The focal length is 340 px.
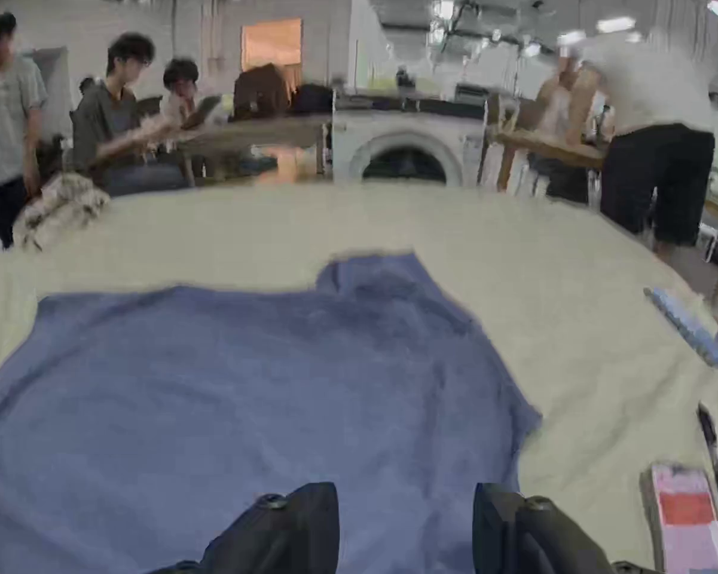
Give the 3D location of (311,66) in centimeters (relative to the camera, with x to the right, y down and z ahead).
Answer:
(-93.3, -386.0, 520.3)

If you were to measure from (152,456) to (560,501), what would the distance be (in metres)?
0.327

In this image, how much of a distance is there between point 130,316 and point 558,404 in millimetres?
505

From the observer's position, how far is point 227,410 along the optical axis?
0.271 m

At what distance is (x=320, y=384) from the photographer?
29.5 cm

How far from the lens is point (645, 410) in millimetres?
246

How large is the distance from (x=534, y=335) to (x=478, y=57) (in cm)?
757.3

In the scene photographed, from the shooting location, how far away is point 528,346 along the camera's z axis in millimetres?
339

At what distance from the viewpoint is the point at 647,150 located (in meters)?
0.840

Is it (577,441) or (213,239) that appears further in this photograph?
(213,239)

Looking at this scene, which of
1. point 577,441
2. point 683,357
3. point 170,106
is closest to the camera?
point 577,441

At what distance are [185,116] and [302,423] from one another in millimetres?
2069

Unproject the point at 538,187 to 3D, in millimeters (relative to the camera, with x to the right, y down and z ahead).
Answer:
(1146, -692, 1981)

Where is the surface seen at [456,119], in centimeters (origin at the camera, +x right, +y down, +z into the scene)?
(34.8, -65.4, 117.7)

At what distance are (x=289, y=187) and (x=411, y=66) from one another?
6904 millimetres

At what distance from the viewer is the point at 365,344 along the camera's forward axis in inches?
13.07

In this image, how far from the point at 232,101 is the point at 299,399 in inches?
56.89

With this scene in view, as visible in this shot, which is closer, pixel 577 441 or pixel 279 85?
pixel 577 441

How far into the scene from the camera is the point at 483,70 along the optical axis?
589.8 cm

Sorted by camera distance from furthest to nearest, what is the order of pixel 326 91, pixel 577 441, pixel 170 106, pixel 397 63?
pixel 397 63
pixel 170 106
pixel 326 91
pixel 577 441

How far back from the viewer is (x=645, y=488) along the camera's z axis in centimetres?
17.5

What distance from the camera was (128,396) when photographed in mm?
280
